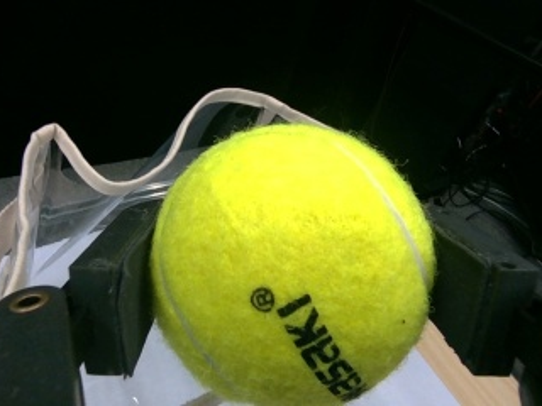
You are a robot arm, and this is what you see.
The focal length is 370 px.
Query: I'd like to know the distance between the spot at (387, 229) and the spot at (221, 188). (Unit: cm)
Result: My estimate is 3 cm.
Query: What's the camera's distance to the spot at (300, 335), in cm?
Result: I'd estimate 7 cm.
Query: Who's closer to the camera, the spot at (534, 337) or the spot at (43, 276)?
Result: The spot at (534, 337).
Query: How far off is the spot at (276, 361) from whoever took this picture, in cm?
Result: Somewhere near 7 cm.
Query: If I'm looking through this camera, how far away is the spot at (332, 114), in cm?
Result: Approximately 150 cm.
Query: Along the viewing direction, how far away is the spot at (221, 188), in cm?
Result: Its depth is about 7 cm.
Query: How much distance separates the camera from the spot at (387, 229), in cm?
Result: Around 7 cm.
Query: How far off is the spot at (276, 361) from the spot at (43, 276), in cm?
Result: That's roughly 37 cm.
